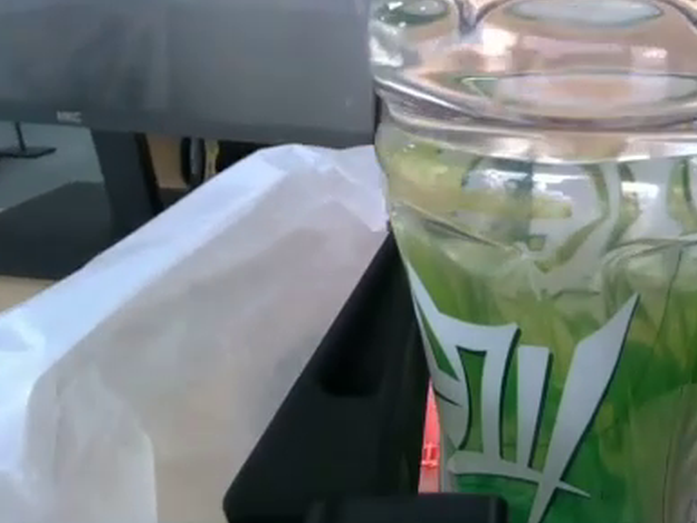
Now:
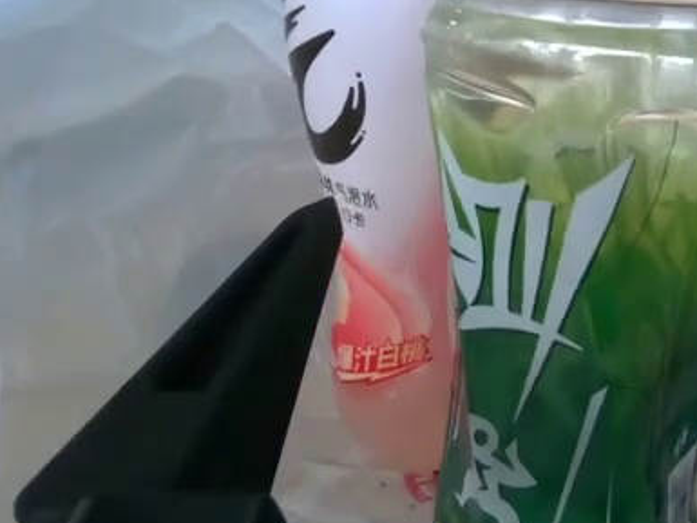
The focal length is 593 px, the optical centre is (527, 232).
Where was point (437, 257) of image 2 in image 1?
hidden
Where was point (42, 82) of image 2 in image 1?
[220, 252]
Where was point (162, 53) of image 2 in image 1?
[288, 220]
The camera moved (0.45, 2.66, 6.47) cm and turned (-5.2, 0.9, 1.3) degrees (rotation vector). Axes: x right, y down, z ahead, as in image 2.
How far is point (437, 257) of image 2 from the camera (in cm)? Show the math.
Match in image 1: hidden, so can't triangulate
Depth ≈ 14.3 cm
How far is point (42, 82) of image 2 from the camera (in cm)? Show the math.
Match in image 1: (220, 252)
Lens distortion: small
With the camera's turn undone = (220, 252) rotated by (5.2, -0.9, -1.3) degrees = (208, 205)
Shift in x = 208 − 42 = 166 px
Pixels from centre = 208 − 527 = -319 px
Depth = (focal length × move right − pixels from centre × move ahead) ÷ shift = (593 × 0.45 − (-319) × 6.47) ÷ 166 = (266.85 − (-2063.93)) ÷ 166 = 2330.78 ÷ 166 = 14.0 cm
